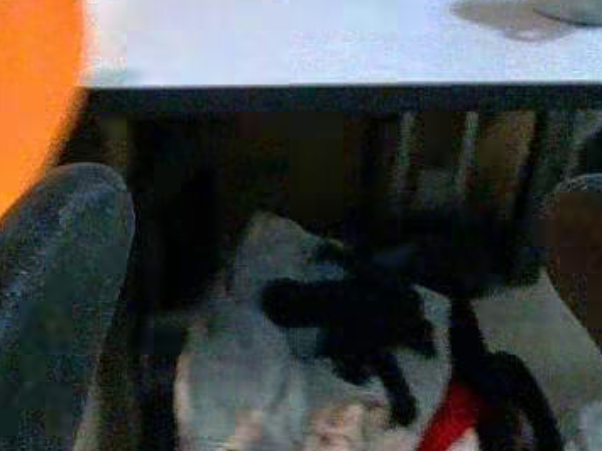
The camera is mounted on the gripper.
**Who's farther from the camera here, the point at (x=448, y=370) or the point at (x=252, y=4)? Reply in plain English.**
Between the point at (x=252, y=4) and the point at (x=448, y=370), the one that lies farther from the camera is the point at (x=448, y=370).

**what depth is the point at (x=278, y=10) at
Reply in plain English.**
The point at (x=278, y=10) sits 18in from the camera.

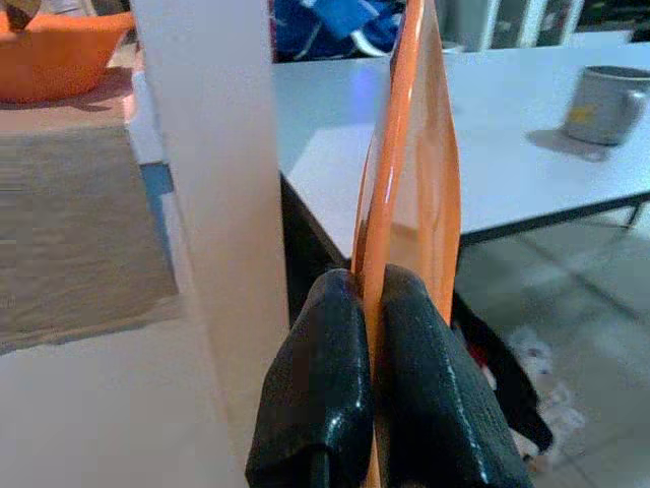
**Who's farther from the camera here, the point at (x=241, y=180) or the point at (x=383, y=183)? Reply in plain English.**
Between the point at (x=383, y=183) and the point at (x=241, y=180), the one that lies farther from the camera is the point at (x=241, y=180).

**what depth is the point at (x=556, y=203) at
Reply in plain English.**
The point at (x=556, y=203) sits 15in from the camera.

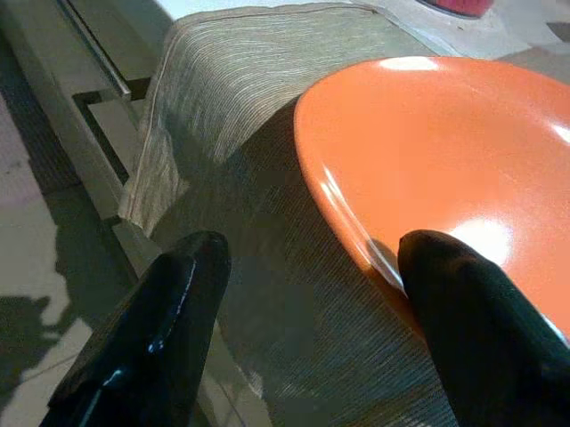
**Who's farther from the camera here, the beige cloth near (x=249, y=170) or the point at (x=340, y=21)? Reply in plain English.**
Between the point at (x=340, y=21) and the beige cloth near (x=249, y=170), the one that lies farther from the camera is the point at (x=340, y=21).

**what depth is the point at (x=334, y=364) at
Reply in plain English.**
The point at (x=334, y=364) sits 6in from the camera.

